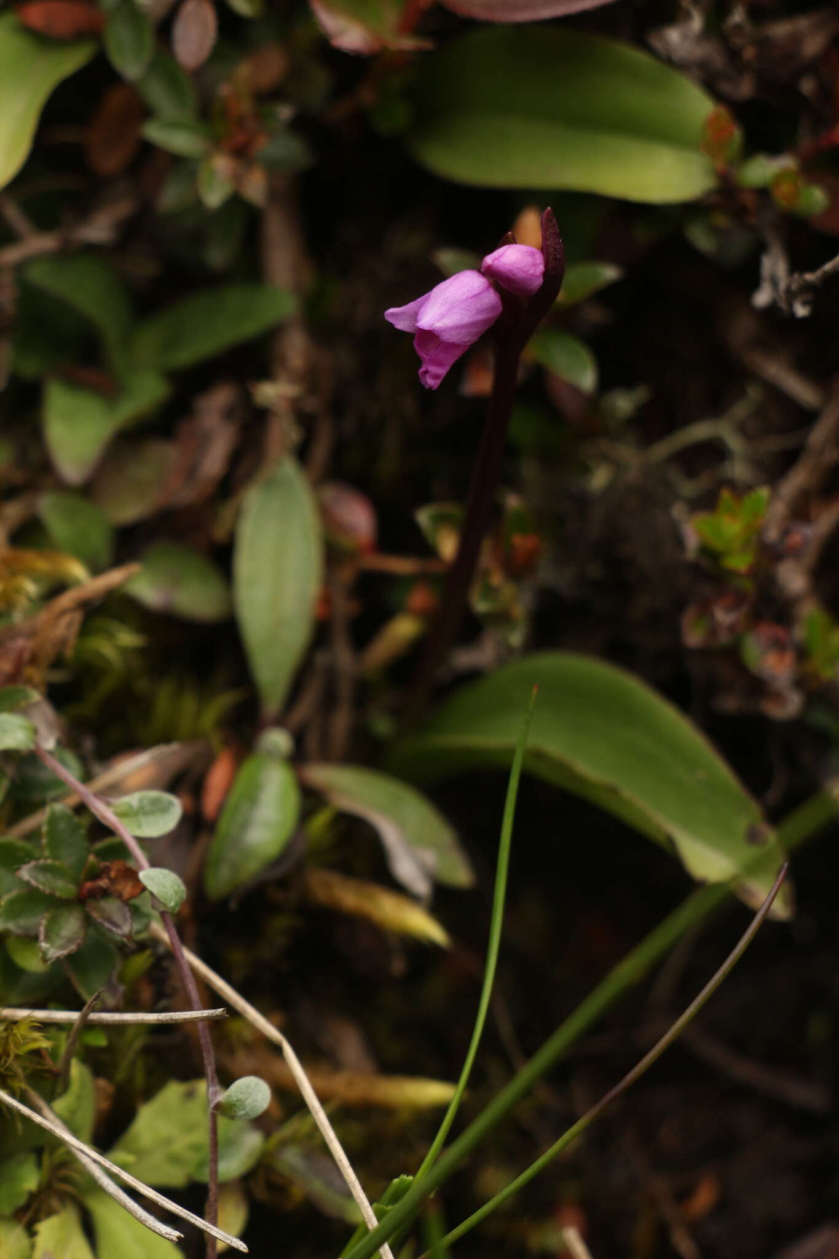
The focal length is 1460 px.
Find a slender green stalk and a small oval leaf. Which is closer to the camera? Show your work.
Slender green stalk: at (493, 939), depth ≈ 16.7 cm
Small oval leaf: at (278, 578), depth ≈ 22.7 cm
Compare the depths: 16.7 < 22.7
Closer to the camera: slender green stalk
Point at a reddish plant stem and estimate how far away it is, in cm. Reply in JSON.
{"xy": [488, 462], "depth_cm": 19.5}
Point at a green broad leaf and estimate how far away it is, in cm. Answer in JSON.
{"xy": [606, 762], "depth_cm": 21.0}
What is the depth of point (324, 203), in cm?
24.7
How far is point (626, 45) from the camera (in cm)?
21.7
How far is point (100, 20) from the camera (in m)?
0.214
